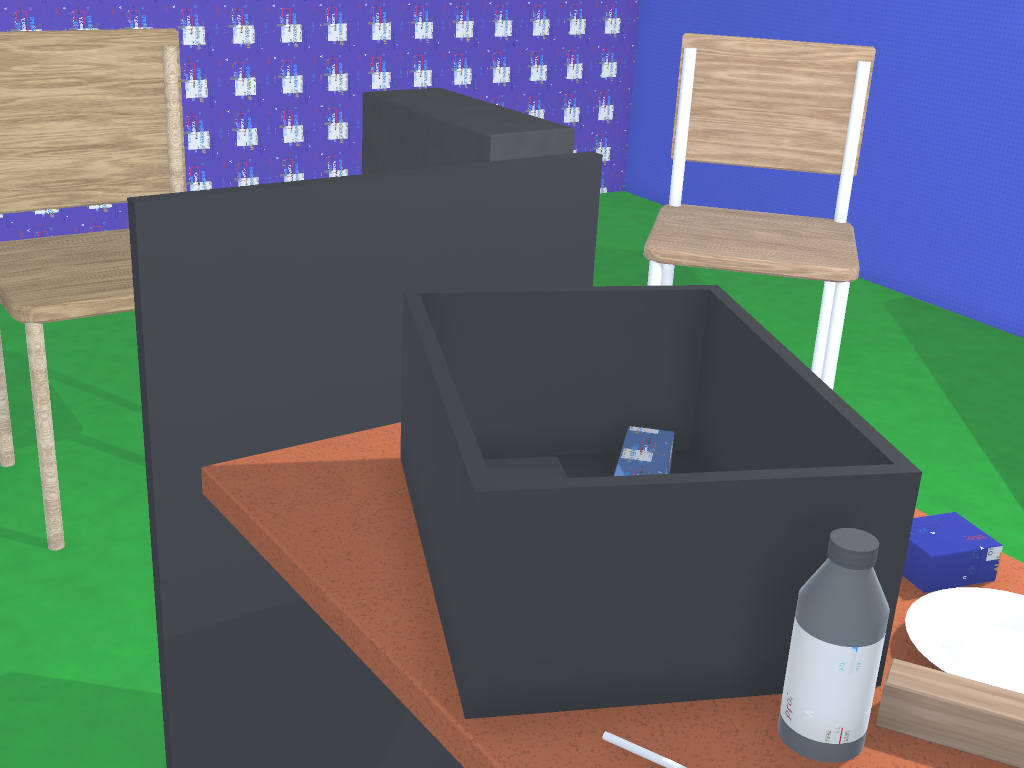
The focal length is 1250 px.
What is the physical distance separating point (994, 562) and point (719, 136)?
196.2cm

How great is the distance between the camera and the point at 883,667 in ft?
2.90

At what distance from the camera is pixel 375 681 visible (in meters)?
1.52

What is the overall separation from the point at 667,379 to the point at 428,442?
31.2 centimetres

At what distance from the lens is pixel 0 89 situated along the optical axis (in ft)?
7.50

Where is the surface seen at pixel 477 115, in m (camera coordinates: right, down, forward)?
(-0.073, -0.570, 2.644)

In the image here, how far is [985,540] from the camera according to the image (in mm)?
1025

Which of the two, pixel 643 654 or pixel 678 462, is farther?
pixel 678 462

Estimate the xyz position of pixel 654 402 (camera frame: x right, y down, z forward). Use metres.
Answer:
(0.138, 0.018, 1.207)

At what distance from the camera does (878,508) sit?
82.9cm

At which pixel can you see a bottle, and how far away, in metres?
(835, 652), 0.777 metres

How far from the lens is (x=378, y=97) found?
279.8cm

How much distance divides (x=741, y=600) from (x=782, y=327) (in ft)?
9.22

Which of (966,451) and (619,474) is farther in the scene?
(966,451)

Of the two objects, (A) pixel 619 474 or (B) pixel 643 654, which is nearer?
(B) pixel 643 654

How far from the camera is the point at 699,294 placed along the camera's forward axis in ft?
3.84

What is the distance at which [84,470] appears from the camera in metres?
2.53

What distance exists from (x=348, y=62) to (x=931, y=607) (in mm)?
3565
